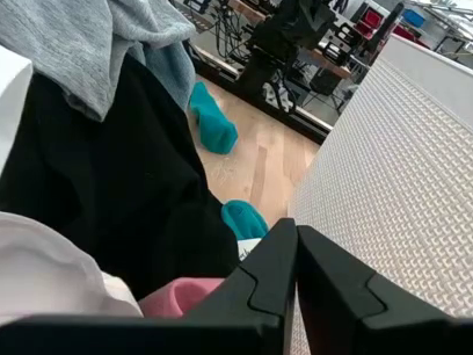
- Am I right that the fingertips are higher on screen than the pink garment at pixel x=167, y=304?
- yes
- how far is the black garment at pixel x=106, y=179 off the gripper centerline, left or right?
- 9 cm left
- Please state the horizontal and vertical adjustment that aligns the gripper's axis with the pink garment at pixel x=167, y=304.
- 5 cm left and 5 cm down
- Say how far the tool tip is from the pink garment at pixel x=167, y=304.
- 8 cm
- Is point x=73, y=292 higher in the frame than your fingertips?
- no
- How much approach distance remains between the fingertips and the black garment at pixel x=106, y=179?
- 8 cm
